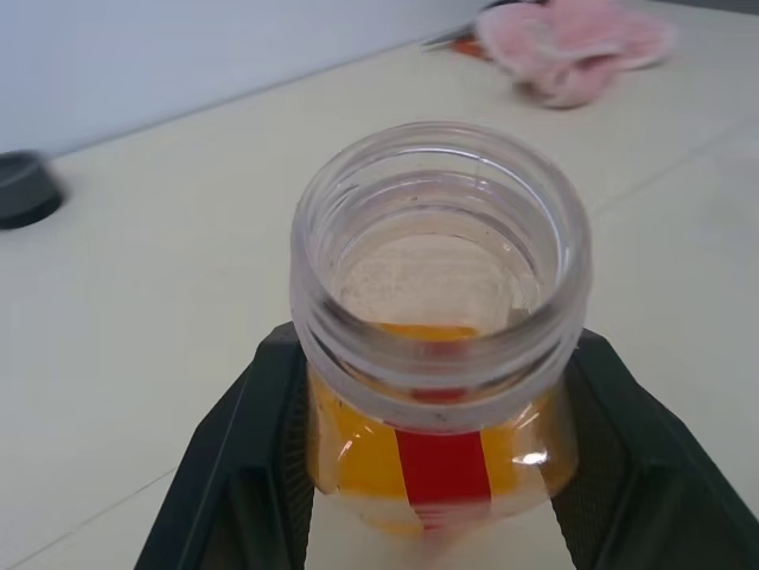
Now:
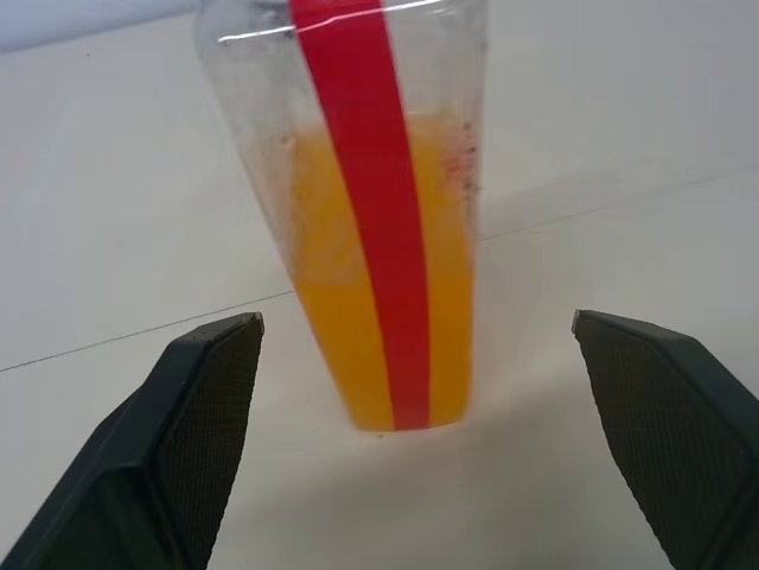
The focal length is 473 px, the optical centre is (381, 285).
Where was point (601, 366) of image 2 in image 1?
on the gripper
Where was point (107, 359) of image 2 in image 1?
out of view
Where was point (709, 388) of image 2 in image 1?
on the gripper
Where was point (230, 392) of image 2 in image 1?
on the gripper
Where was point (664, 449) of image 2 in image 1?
on the gripper
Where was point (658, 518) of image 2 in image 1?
on the gripper
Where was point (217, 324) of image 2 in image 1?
on the gripper
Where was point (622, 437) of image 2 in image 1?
on the gripper
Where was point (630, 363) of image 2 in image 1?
on the gripper
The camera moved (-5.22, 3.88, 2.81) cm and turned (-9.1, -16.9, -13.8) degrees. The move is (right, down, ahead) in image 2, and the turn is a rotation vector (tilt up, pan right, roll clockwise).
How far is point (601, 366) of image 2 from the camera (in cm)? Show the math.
In image 1: it moves with the camera, so can't triangulate
Depth by eye ≈ 9.2 cm
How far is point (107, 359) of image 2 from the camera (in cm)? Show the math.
In image 1: out of view, so can't triangulate
Depth by eye ≈ 18.8 cm
